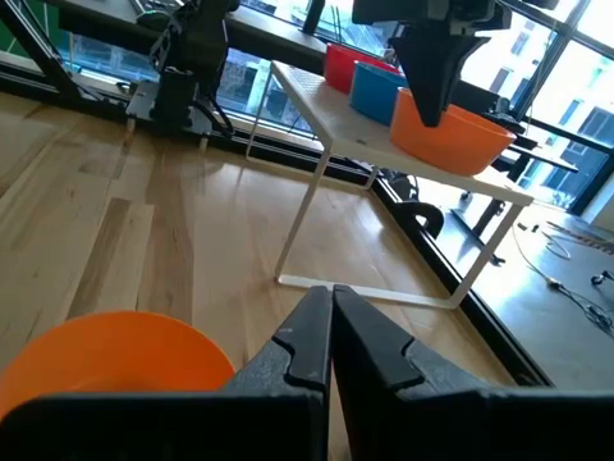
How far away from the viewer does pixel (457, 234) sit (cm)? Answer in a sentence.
The distance from the camera to pixel (457, 234) is 303.7 cm.
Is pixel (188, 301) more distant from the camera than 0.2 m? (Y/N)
Y
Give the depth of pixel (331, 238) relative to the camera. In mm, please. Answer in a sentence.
Pixel (331, 238) has a depth from the camera of 538 mm.
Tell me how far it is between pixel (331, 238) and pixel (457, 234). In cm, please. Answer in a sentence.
The actual distance between pixel (331, 238) and pixel (457, 234) is close to 270.6 cm.
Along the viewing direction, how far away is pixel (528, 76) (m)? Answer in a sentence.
In this image, the depth of pixel (528, 76) is roughly 3.673 m.
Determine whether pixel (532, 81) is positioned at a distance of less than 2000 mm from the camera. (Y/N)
N
